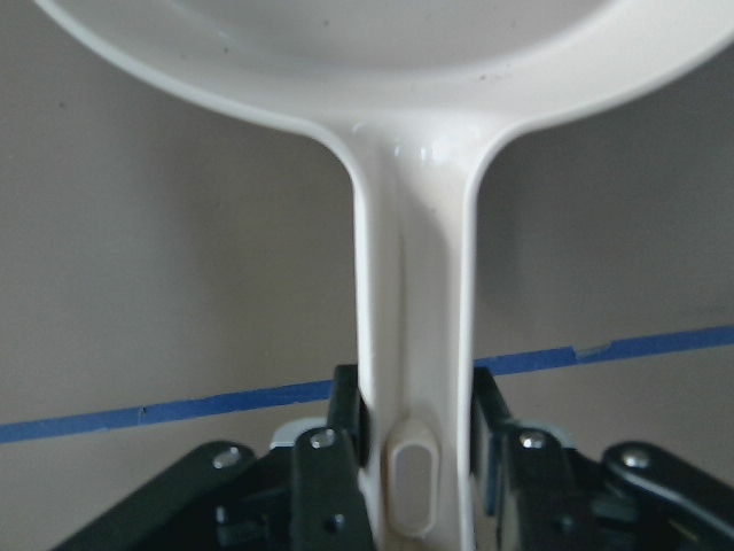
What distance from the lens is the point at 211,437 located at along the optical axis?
22.3 centimetres

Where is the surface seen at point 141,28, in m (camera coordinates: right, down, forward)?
(-0.062, -0.066, 0.143)

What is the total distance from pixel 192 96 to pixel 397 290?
0.246 feet

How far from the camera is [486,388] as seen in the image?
13.6 centimetres

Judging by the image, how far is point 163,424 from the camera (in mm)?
221

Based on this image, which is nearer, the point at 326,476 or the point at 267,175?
the point at 326,476

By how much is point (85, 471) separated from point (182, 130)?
153mm

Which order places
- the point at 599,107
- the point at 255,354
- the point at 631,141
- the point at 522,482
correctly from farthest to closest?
the point at 255,354, the point at 631,141, the point at 599,107, the point at 522,482

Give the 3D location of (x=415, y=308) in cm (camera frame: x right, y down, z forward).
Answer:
(1.2, 1.0, 15.0)

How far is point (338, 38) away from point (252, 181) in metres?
0.058

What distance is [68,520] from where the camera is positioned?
0.236 metres

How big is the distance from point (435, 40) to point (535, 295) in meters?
0.101

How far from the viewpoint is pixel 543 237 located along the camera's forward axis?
0.199 meters

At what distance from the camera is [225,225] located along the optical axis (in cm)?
19.6

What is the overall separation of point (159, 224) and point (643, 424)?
0.212m

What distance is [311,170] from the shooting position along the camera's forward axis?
0.190 metres

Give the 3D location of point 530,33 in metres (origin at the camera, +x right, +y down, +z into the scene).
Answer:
(0.050, -0.076, 0.167)

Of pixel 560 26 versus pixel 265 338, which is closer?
pixel 560 26

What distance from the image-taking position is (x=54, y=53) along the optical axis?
6.91 inches

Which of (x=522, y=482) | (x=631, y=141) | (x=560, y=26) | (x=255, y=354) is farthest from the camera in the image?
(x=255, y=354)

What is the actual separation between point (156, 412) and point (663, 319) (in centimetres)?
20.9

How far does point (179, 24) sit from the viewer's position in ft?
0.508
